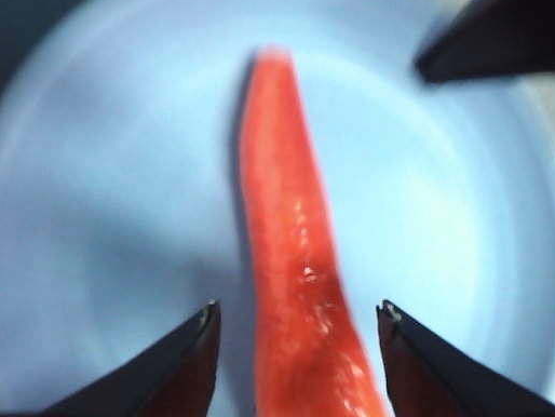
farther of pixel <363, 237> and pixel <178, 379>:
pixel <363, 237>
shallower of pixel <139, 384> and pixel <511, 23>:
pixel <139, 384>
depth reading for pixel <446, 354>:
9.7 cm
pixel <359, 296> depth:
20.4 cm
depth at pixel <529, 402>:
7.8 cm
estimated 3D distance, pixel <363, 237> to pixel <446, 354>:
11.2 cm
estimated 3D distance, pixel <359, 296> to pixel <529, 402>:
12.7 cm
